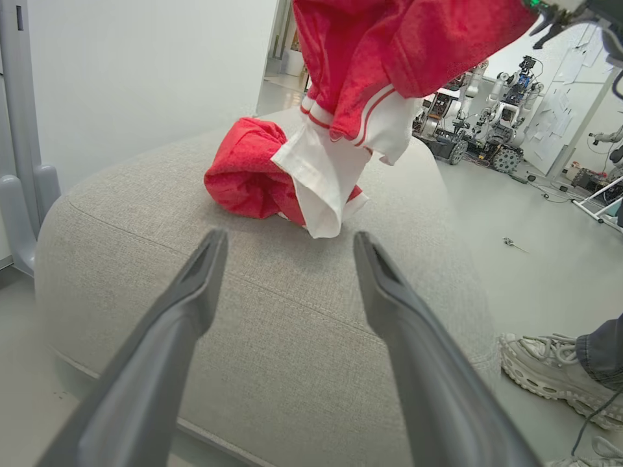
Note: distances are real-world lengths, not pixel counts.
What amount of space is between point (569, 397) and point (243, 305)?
2.559ft

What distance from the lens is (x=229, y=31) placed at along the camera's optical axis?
95.3 cm

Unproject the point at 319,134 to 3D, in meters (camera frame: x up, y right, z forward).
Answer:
(0.080, 0.007, 0.256)

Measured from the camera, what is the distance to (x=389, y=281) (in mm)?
87

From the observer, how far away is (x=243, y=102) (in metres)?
1.236

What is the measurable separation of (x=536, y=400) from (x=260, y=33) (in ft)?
4.531

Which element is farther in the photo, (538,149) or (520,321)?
(538,149)

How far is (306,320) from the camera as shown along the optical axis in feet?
0.968

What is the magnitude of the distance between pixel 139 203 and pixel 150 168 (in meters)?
0.073

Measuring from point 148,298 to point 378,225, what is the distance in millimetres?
278

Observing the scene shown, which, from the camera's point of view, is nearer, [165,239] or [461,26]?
[461,26]

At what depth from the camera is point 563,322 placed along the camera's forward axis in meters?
1.159

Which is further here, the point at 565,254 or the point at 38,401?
the point at 565,254

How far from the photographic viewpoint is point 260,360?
295 mm

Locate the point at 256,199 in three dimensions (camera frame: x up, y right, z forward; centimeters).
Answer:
(3.6, -5.6, 32.6)

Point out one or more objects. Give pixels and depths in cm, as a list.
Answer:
- plain red garment [245,175]: 29.9 cm

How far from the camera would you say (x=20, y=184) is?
1.605 ft

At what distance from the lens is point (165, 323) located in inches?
2.73
